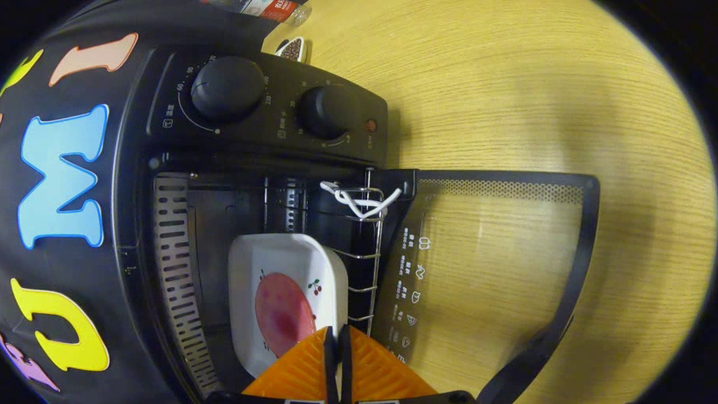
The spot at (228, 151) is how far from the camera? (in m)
From the viewpoint of this photo, the spot at (228, 151) is 0.11 m away.
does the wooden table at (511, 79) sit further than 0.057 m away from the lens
yes
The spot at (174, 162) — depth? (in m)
The camera's distance to the spot at (174, 162) comes out to 0.09 m.
